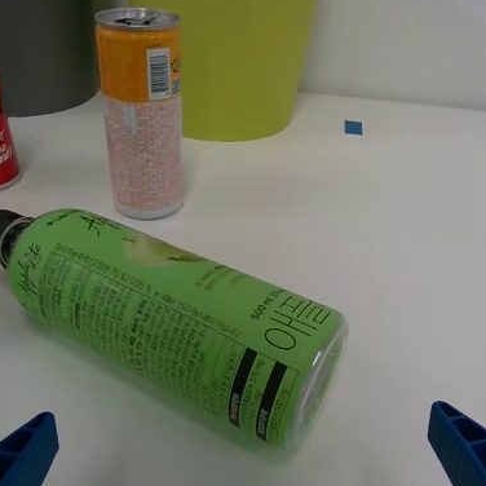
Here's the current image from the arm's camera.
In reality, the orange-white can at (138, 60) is 5 centimetres wide.
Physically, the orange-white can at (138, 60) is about 14 centimetres in length.
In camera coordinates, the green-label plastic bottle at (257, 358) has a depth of 20 centimetres.
